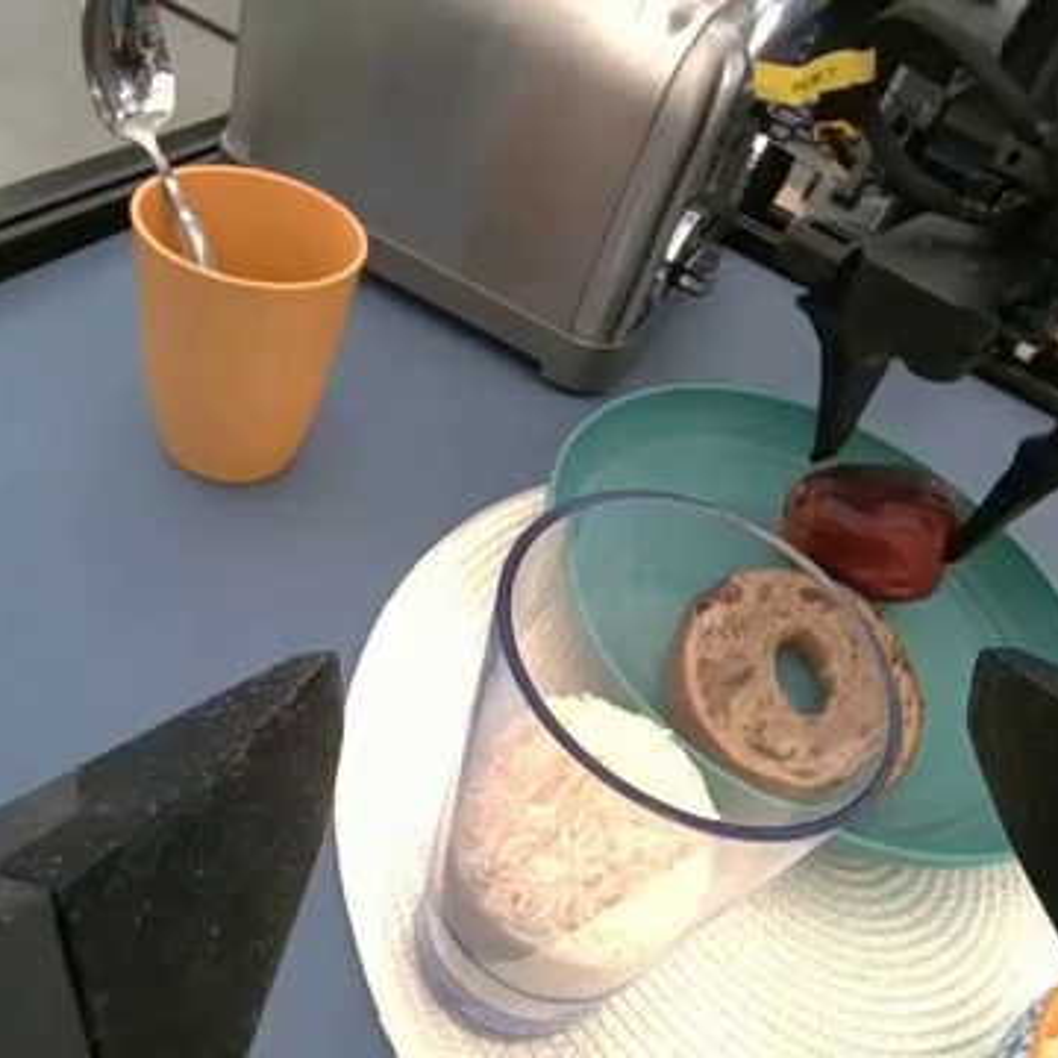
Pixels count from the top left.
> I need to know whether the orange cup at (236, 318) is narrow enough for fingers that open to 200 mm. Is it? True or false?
True
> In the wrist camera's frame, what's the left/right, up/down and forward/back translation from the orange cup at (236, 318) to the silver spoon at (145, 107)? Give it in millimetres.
Left 31 mm, up 72 mm and back 2 mm
